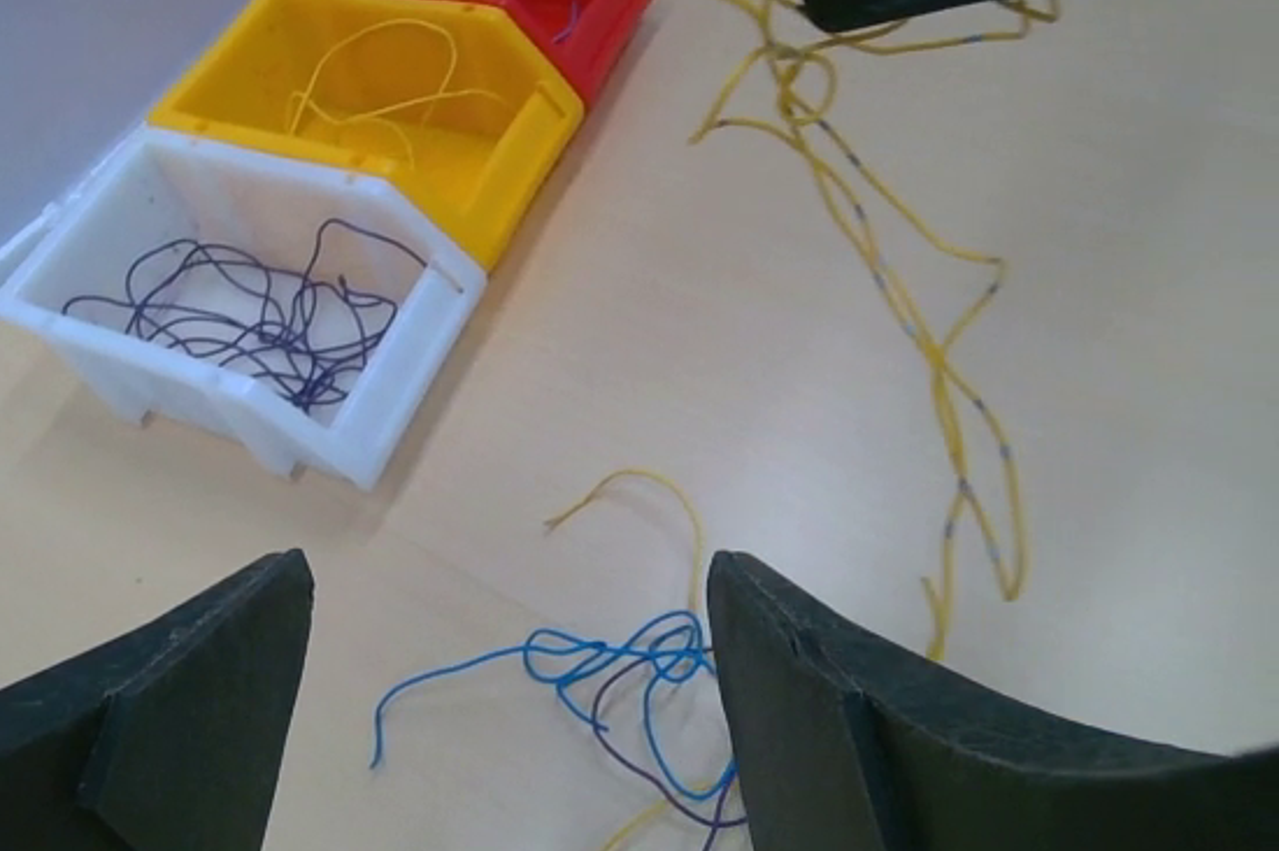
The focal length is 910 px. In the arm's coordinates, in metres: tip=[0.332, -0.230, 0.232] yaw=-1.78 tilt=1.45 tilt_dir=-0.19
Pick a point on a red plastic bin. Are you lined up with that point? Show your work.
Red plastic bin: at (584, 26)
Spot straight below the gripper: (613, 825)
Offset right in the picture ≈ 0.008 m, after correcting for the viewing angle (in raw pixels, the point is left of the landing spot)
Offset up in the picture ≈ 0.393 m
Picture right, in the arm's axes = (cos(yaw), sin(yaw)) = (cos(-1.78), sin(-1.78)) = (-0.208, -0.978)
Picture up, in the arm's axes = (-sin(yaw), cos(yaw)) = (0.978, -0.208)
Move = offset right × picture right + offset up × picture up = 0.008 × (-0.208, -0.978) + 0.393 × (0.978, -0.208) = (0.383, -0.090) m
New position = tip + move = (0.332, -0.230) + (0.383, -0.090) = (0.715, -0.320) m
Length of the move = √(0.383² + (-0.090)²) = 0.393 m
Lined up (within 0.02 m)? 0.393 ≥ 0.02, so no
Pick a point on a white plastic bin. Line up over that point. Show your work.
White plastic bin: at (170, 187)
Spot straight below the gripper: (613, 825)
Offset right in the picture ≈ -0.202 m
Offset up in the picture ≈ 0.295 m
Picture right, in the arm's axes = (cos(yaw), sin(yaw)) = (cos(-1.78), sin(-1.78)) = (-0.208, -0.978)
Picture up, in the arm's axes = (-sin(yaw), cos(yaw)) = (0.978, -0.208)
Move = offset right × picture right + offset up × picture up = -0.202 × (-0.208, -0.978) + 0.295 × (0.978, -0.208) = (0.331, 0.136) m
New position = tip + move = (0.332, -0.230) + (0.331, 0.136) = (0.663, -0.094) m
Length of the move = √(0.331² + 0.136²) = 0.358 m
Lined up to begin with (within 0.02 m)? 0.358 ≥ 0.02, so no
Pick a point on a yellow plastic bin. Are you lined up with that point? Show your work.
Yellow plastic bin: at (433, 96)
Spot straight below the gripper: (613, 825)
Offset right in the picture ≈ -0.077 m
Offset up in the picture ≈ 0.370 m
Picture right, in the arm's axes = (cos(yaw), sin(yaw)) = (cos(-1.78), sin(-1.78)) = (-0.208, -0.978)
Picture up, in the arm's axes = (-sin(yaw), cos(yaw)) = (0.978, -0.208)
Move = offset right × picture right + offset up × picture up = -0.077 × (-0.208, -0.978) + 0.370 × (0.978, -0.208) = (0.378, -0.002) m
New position = tip + move = (0.332, -0.230) + (0.378, -0.002) = (0.710, -0.232) m
Length of the move = √(0.378² + (-0.002)²) = 0.378 m
Lined up (within 0.02 m)? 0.378 ≥ 0.02, so no
